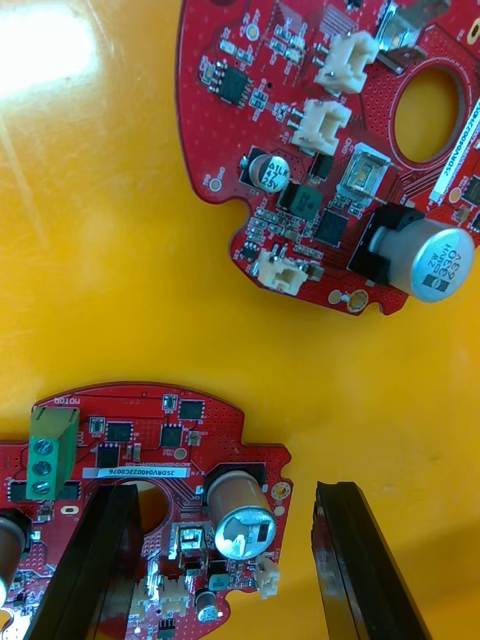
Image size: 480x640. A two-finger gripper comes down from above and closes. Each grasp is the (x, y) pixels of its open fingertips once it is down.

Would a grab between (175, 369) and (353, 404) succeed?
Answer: No

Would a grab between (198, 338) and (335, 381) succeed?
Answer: No

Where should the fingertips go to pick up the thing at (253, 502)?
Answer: [[163, 525], [296, 465]]

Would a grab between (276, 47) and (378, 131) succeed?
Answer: Yes

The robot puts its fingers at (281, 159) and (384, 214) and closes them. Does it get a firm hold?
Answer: No

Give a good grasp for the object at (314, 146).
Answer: [[264, 56], [382, 131]]

